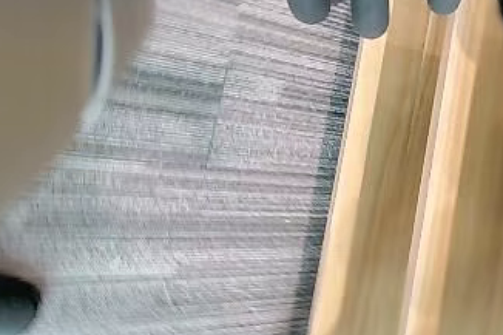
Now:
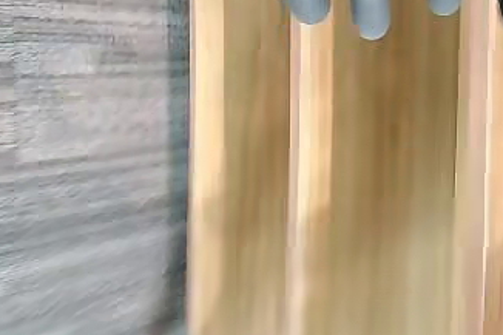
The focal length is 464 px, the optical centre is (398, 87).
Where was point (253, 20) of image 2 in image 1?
[405, 73]
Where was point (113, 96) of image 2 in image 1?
[284, 124]
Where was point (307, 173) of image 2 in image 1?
[437, 207]
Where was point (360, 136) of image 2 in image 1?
[490, 181]
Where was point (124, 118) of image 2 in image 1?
[288, 144]
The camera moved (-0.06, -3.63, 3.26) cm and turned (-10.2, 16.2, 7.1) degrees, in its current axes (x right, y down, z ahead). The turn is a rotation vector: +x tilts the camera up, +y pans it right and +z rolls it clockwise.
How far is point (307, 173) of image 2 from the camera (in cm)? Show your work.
Match in image 1: (437, 207)
Lens distortion: small
Without the rotation = (437, 207) rotated by (10.2, -16.2, -7.1) degrees = (315, 125)
Disparity in y = 125 − 173 = -48 px
Pixels from centre = 125 − 87 = 38 px
Depth = (focal length × move down − pixels from centre × move ahead) / disparity = (464 × (-3.63) − 38 × 3.26) / (-48) = (-1684.32 − 123.88) / (-48) = -1808.2 / (-48) = 37.7 cm
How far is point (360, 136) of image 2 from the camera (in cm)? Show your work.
Match in image 1: (490, 181)
Lens distortion: small
Without the rotation = (490, 181) rotated by (10.2, -16.2, -7.1) degrees = (363, 92)
Disparity in y = 92 − 136 = -44 px
Pixels from centre = 92 − 87 = 5 px
Depth = (focal length × move down − pixels from centre × move ahead) / disparity = (464 × (-3.63) − 5 × 3.26) / (-44) = (-1684.32 − 16.3) / (-44) = -1700.62 / (-44) = 38.7 cm
